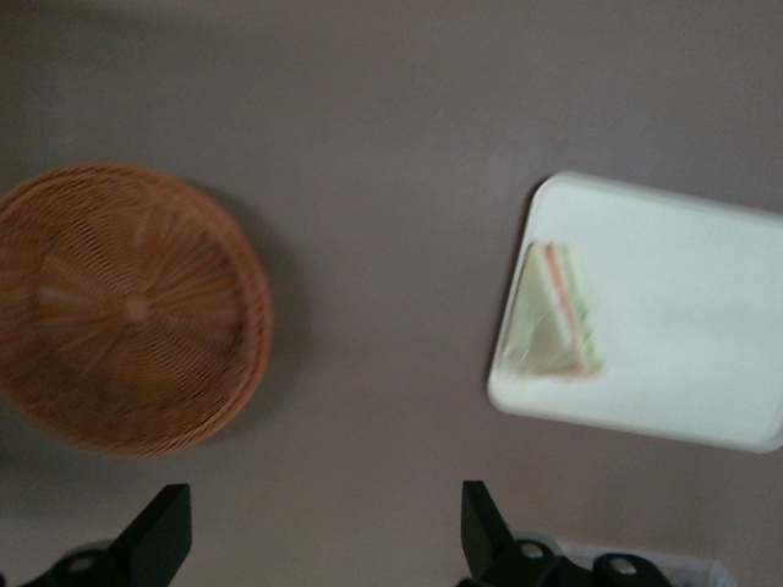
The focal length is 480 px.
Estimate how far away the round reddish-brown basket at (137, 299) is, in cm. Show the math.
Physical size: about 28.6 cm
Opposite edges: (136, 166), (136, 455)
Size in the image = 455 - 166 = 289 px
Depth = focal length * physical size / size in the image = 480 * 28.6 / 289 = 47.5 cm
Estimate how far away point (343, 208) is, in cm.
49.5
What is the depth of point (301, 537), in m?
0.57
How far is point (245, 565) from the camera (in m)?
0.58
